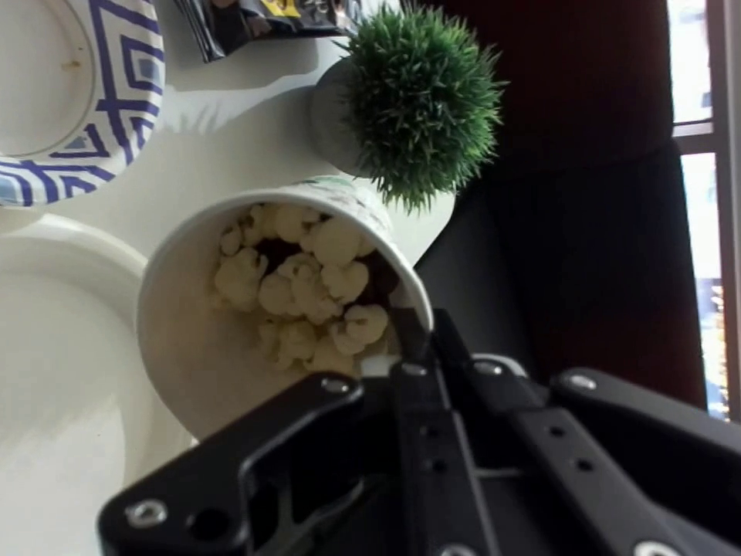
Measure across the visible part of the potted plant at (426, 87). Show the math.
Real size ≈ 11.9 cm
Edges: (365, 177), (468, 28)
Size in pixels = √((468 - 365)² + (177 - 28)²) = 181 px
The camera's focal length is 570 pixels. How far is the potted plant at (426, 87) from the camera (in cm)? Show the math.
Distance = focal length · real size / size in pixels = 570 · 11.9 / 181 = 37.5 cm
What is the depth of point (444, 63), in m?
0.354
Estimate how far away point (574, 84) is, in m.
0.991
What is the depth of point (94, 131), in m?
0.296
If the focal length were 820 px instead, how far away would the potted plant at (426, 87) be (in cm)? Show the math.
Distance = focal length · real size / size in pixels = 820 · 11.9 / 181 = 53.9 cm
